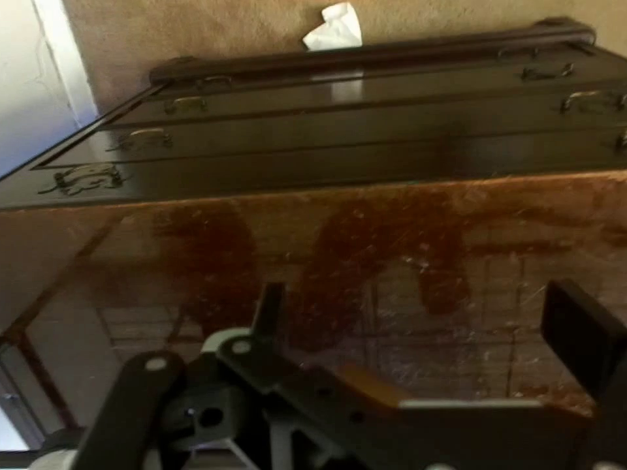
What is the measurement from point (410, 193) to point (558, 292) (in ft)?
0.826

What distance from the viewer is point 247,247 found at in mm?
437

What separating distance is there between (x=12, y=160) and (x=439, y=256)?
0.898m

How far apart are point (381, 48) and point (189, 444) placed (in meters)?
1.000

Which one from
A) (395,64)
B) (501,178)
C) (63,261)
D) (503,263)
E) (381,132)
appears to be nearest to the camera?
(501,178)

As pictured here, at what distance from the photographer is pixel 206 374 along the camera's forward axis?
0.371ft

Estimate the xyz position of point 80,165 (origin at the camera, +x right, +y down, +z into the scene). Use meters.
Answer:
(-0.274, -0.082, 0.571)

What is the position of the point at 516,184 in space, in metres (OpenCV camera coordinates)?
(0.164, -0.041, 0.384)

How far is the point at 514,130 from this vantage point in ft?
1.676

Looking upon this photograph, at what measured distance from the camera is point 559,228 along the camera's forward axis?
1.311 feet

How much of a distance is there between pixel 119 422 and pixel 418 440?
0.055 meters

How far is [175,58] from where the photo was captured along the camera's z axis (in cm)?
113.3

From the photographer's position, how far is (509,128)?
0.518 metres

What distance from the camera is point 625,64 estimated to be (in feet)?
2.378

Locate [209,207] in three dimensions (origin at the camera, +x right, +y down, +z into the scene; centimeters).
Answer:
(-9.0, -2.4, 41.9)

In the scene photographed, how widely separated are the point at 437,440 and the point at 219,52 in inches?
45.49

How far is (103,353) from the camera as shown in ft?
1.737

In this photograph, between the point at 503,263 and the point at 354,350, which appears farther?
the point at 354,350

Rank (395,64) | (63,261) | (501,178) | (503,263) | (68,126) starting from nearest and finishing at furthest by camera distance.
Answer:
1. (501,178)
2. (503,263)
3. (63,261)
4. (395,64)
5. (68,126)

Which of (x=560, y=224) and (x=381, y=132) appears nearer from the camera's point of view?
(x=560, y=224)

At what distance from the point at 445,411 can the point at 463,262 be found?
34.8cm

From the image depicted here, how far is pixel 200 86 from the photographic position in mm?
956
